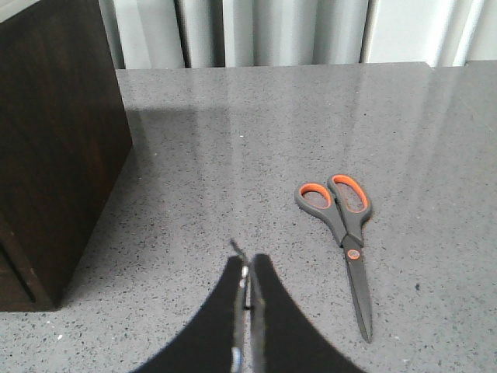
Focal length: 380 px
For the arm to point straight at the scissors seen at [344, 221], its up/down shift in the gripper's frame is 4.2 in down.
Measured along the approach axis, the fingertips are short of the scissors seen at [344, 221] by 9.7 in.
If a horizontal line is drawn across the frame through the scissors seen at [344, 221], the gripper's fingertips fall below it.
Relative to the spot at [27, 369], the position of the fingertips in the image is higher.
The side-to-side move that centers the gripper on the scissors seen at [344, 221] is 3.8 in to the right.
